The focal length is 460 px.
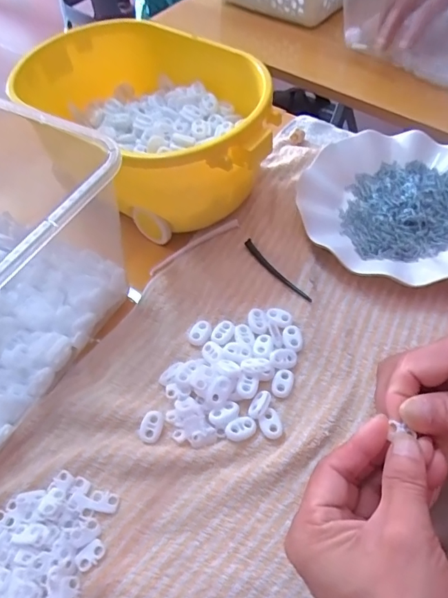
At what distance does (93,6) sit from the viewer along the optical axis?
156.5cm

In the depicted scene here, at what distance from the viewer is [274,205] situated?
1.478 ft

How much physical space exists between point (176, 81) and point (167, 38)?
1.55 inches

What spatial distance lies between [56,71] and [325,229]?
0.30 m

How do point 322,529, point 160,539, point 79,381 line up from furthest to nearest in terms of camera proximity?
point 79,381 > point 160,539 > point 322,529

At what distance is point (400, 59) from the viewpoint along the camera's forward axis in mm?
558

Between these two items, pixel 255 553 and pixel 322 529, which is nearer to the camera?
pixel 322 529

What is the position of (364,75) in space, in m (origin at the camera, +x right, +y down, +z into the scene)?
(0.172, -0.273, 0.563)

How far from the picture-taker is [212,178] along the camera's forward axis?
0.36 m

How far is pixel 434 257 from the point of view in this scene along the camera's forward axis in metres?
0.39

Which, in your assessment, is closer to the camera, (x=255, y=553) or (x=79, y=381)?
(x=255, y=553)

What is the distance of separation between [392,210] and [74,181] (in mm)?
314

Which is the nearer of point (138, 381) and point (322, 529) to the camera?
point (322, 529)

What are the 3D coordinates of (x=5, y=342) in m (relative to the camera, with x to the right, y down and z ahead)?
(-0.167, 0.033, 0.354)

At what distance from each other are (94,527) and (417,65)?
0.59 m

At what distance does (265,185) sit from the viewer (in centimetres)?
45.8

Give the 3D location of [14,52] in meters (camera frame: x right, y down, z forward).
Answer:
(-0.727, -0.854, 1.639)

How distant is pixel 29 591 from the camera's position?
0.27m

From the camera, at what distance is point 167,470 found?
0.30 metres

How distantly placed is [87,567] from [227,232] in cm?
28.5

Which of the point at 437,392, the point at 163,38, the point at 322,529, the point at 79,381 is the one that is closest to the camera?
the point at 322,529

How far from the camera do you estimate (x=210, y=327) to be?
36.5 centimetres

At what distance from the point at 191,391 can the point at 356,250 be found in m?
0.18
